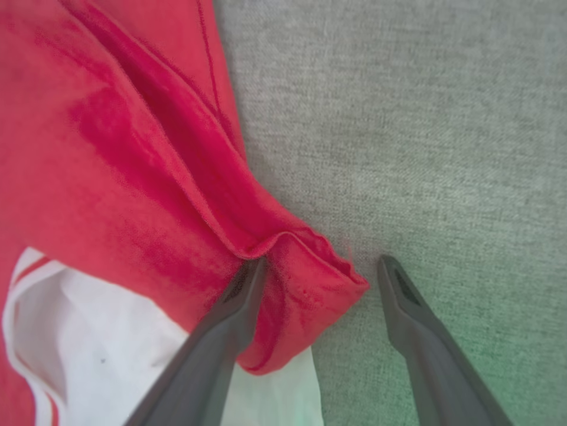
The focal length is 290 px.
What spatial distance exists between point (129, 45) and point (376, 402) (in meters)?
0.139

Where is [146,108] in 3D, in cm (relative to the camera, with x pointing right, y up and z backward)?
(-4.1, 3.1, -9.3)

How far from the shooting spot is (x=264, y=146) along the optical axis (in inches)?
3.72

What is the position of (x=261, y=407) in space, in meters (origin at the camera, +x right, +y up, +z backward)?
(-0.007, -0.067, -0.102)

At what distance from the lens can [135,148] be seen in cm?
9.9

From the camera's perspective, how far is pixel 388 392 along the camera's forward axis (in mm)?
93

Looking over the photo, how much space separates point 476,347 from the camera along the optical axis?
86 mm

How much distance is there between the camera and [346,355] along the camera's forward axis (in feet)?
0.311

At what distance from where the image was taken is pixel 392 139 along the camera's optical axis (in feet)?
0.286

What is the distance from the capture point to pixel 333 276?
90 millimetres

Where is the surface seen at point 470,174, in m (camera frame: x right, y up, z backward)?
(0.056, 0.012, -0.083)

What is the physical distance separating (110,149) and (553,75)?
0.137 meters

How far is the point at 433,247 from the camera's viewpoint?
8.7 cm

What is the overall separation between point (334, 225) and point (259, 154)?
33 mm

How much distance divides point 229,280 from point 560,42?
12.4 cm

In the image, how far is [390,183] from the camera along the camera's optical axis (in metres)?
0.088

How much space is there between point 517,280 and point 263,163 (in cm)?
8.6
